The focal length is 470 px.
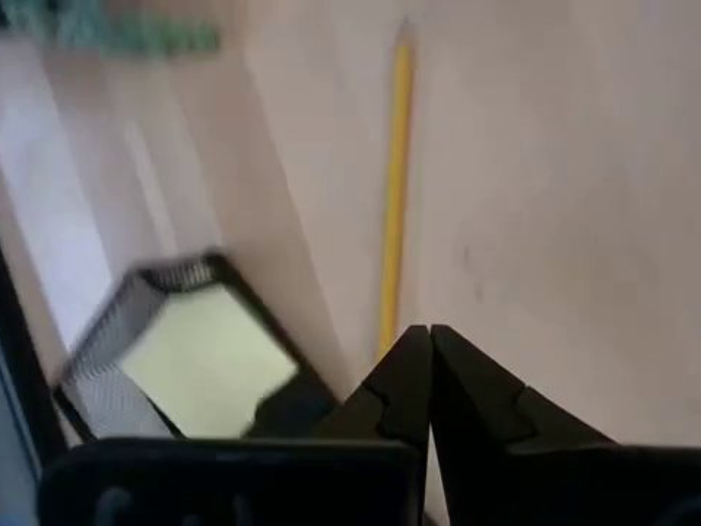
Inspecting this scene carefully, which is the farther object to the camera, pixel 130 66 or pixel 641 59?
pixel 130 66

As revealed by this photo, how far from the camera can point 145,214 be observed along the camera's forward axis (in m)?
0.282

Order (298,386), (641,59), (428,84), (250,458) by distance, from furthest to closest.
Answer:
(298,386) > (428,84) > (641,59) > (250,458)

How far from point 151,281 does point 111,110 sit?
0.129 meters

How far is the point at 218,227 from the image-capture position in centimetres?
25.8

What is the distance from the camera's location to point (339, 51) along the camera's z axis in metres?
0.215

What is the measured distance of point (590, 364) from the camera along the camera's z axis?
18.1cm

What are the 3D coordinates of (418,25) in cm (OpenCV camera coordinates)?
(2.9, -10.0, 19.7)

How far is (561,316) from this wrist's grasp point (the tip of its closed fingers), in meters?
0.102

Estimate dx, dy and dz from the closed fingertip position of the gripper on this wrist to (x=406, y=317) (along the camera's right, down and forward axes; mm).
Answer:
(8, 5, 107)

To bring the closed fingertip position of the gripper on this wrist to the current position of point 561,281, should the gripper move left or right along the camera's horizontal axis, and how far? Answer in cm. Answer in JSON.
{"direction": "right", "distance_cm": 6.6}

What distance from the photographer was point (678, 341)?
0.167 m

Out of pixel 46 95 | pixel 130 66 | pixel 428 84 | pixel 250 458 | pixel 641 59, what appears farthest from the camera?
pixel 46 95

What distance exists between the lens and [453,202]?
0.200m

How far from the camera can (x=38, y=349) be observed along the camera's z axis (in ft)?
1.117

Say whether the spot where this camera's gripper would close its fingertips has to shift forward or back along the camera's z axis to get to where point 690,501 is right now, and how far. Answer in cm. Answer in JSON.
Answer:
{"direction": "back", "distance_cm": 7.5}

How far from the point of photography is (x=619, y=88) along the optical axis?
0.545ft

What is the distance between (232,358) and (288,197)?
0.283ft

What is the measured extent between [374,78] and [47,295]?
0.267 metres

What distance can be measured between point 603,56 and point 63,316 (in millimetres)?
342

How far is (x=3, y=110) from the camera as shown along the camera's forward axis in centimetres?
32.8

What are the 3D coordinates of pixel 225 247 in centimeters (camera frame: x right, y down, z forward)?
(-6.6, -0.8, 25.8)

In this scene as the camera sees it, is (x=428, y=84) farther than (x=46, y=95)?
No

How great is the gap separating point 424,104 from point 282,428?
0.526ft

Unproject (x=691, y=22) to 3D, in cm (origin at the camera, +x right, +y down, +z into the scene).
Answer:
(11.7, -8.3, 15.4)

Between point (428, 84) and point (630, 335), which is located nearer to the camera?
point (630, 335)

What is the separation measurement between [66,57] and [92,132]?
48 mm
